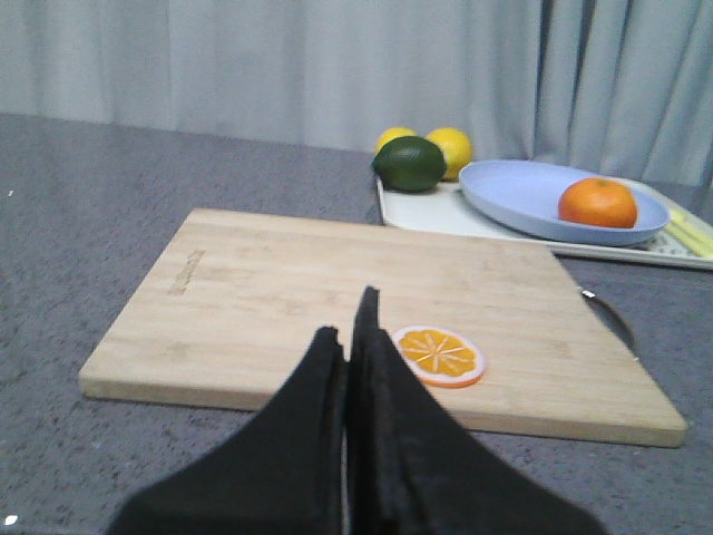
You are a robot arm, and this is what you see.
Prompt: Can you tell me which is farther away, the surface at [167, 427] or the surface at [263, 32]?
(A) the surface at [263, 32]
(B) the surface at [167, 427]
Response: (A) the surface at [263, 32]

Prompt: whats closer to the camera the surface at [199, 49] or the surface at [612, 368]
(A) the surface at [612, 368]
(B) the surface at [199, 49]
Response: (A) the surface at [612, 368]

Prompt: how far apart the surface at [612, 368] and the surface at [232, 263]
(A) 58.3 cm
(B) 12.7 cm
(C) 27.2 cm
(D) 5.9 cm
Response: (C) 27.2 cm

Prompt: Between the surface at [658, 176] and the surface at [662, 418], which is further from where the shot was taken?
(A) the surface at [662, 418]
(B) the surface at [658, 176]
Response: (B) the surface at [658, 176]

Prompt: Report the depth value at the surface at [232, 263].
(A) 100.1 cm
(B) 26.7 cm
(C) 41.5 cm
(D) 64.5 cm
Response: (C) 41.5 cm

Prompt: In the actual world, the surface at [263, 32] is how far from the surface at [662, 418]?
(A) 39.9 cm
(B) 65.3 cm
Response: (B) 65.3 cm

Prompt: how far is the surface at [199, 49] from the surface at [167, 427] in real life
(A) 60.4 cm
(B) 129.1 cm
Response: (A) 60.4 cm

